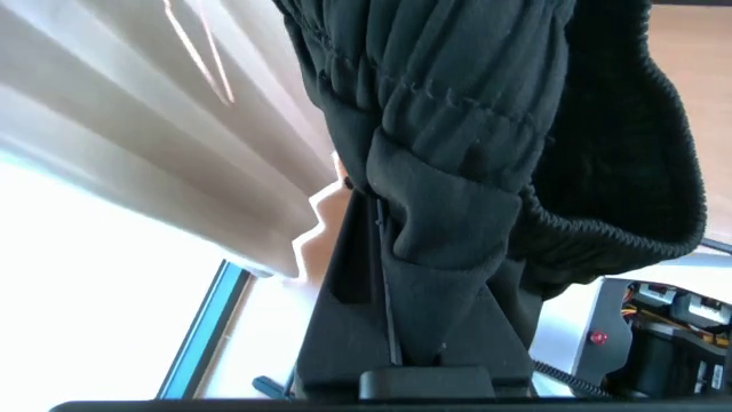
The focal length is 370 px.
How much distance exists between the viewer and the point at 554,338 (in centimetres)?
81.6

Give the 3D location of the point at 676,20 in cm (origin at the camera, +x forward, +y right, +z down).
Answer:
(122.7, 103.5, -61.8)

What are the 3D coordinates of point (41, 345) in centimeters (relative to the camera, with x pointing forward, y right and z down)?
(86.3, -75.6, 32.5)

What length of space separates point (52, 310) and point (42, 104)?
545 millimetres

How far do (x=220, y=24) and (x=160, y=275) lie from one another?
2.519 feet

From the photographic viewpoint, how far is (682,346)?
76.1 cm

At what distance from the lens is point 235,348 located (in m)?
1.27

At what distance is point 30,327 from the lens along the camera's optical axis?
2.706 feet

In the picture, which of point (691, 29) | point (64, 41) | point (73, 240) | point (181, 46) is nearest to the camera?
point (64, 41)

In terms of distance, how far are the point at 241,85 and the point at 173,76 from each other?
5.66 inches

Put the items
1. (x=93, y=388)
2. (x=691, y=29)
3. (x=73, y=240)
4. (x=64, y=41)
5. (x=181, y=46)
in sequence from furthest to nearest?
(x=691, y=29)
(x=93, y=388)
(x=73, y=240)
(x=181, y=46)
(x=64, y=41)

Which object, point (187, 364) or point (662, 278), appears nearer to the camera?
point (662, 278)

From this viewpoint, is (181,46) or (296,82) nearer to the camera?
(181,46)

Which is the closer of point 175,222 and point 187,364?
point 175,222

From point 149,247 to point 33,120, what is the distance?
0.58m

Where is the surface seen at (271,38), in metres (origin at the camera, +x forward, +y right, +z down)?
(0.939, -0.234, -0.425)

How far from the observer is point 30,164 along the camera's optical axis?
1.730ft

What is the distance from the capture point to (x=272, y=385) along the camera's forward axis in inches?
45.91

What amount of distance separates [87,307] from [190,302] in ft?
1.16

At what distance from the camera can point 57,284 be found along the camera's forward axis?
0.86 m

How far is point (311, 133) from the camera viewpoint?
112.9 centimetres

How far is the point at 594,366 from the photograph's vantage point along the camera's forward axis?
77.6cm

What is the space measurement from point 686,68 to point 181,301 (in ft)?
5.86
